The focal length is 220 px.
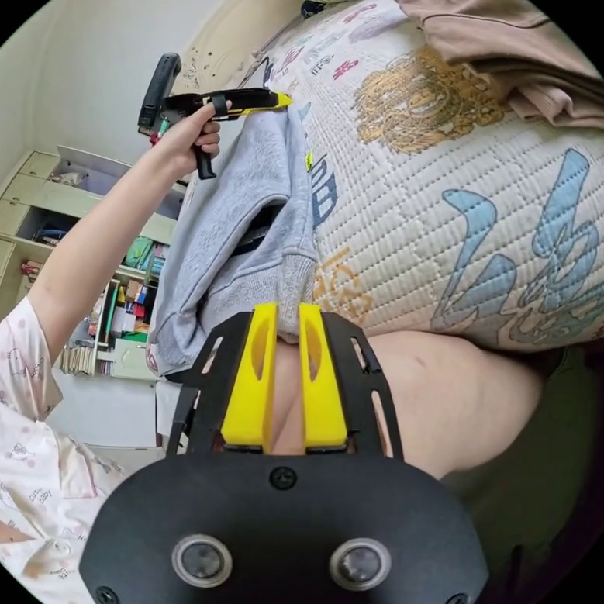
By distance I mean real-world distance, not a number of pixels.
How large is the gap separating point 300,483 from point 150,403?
4.378m

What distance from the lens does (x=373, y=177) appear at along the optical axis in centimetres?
19.4

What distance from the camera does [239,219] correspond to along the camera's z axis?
0.283 meters

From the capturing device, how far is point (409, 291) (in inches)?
7.05

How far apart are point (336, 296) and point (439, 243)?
112mm

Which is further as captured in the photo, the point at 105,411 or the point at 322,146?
the point at 105,411

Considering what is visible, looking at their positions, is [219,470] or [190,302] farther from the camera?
[190,302]

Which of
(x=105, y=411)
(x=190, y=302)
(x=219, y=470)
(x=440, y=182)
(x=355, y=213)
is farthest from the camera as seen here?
(x=105, y=411)

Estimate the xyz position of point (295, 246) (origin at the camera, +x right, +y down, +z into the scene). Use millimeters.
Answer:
(-7, -61, 239)

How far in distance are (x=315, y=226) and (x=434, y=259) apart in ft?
0.445

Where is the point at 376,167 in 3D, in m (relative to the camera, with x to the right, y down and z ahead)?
(0.076, -0.134, 0.192)

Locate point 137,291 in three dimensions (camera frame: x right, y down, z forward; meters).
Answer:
(-2.508, -0.196, 2.792)

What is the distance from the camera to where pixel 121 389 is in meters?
2.692

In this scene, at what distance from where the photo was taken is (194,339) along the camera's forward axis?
0.361 m

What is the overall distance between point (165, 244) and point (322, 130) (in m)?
3.699

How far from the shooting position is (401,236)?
0.174m

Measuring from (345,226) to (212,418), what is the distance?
205mm

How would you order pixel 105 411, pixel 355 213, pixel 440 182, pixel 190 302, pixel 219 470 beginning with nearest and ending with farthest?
pixel 219 470
pixel 440 182
pixel 355 213
pixel 190 302
pixel 105 411

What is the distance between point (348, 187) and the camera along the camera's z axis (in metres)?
0.217

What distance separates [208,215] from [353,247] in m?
0.306

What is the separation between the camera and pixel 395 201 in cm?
17.5

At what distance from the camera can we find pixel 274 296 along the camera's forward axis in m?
0.251

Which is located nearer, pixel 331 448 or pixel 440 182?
pixel 331 448
